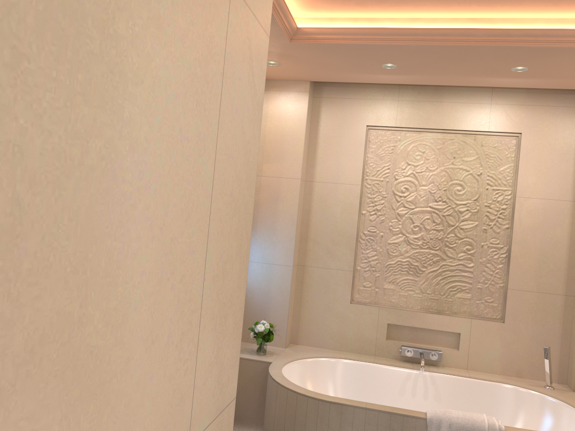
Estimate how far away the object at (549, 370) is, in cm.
323.0
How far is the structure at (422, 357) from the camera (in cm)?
344.0
